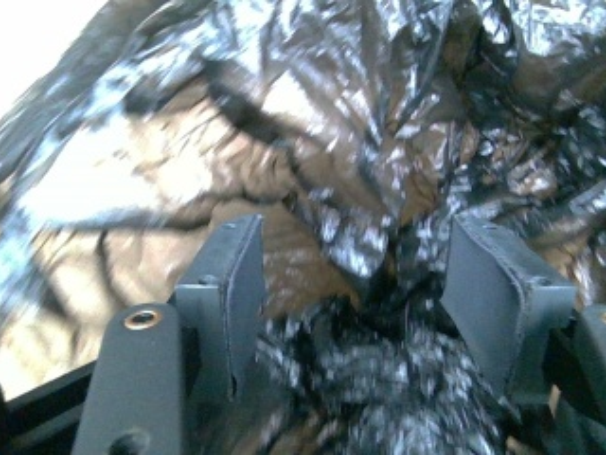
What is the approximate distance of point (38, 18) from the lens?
0.881ft

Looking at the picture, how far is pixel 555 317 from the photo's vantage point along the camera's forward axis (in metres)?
0.069

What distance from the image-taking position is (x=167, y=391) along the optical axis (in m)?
0.055

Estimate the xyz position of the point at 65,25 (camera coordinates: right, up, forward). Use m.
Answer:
(-0.151, 0.128, 0.267)

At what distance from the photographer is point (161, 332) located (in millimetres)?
66

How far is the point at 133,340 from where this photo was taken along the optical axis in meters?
0.064

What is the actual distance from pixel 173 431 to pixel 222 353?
2.6cm

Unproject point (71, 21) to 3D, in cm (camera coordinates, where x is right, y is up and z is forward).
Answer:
(-14.7, 13.1, 26.7)

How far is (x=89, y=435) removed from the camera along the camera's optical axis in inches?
1.92

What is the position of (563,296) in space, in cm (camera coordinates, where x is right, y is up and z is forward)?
(4.4, -1.2, 6.7)

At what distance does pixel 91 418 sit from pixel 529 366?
0.070 m

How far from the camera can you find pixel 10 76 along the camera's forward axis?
0.862 ft

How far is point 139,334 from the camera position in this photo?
0.214 feet

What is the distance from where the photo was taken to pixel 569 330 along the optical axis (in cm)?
6.9

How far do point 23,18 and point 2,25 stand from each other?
0.014m
